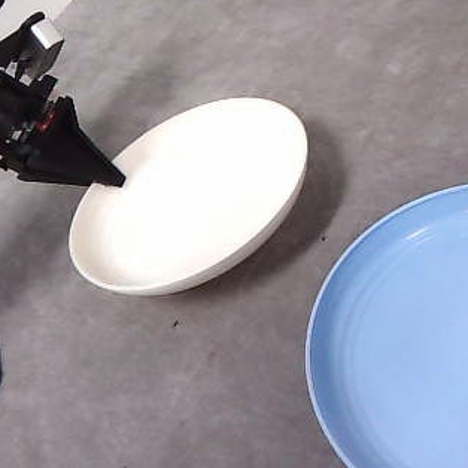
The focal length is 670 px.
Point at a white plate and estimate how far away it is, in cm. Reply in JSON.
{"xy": [190, 204], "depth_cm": 53.0}
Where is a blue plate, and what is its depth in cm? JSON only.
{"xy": [443, 345], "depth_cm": 37.8}
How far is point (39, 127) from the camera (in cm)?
50.5
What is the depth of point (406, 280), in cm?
40.8
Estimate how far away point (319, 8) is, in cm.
64.0
